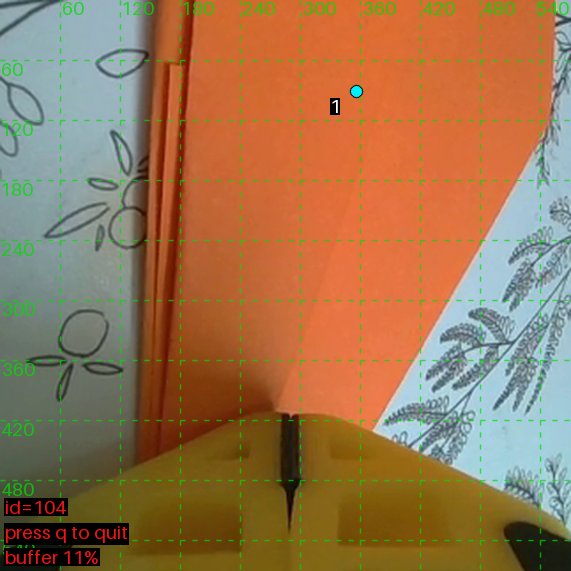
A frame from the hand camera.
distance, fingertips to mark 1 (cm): 5.1
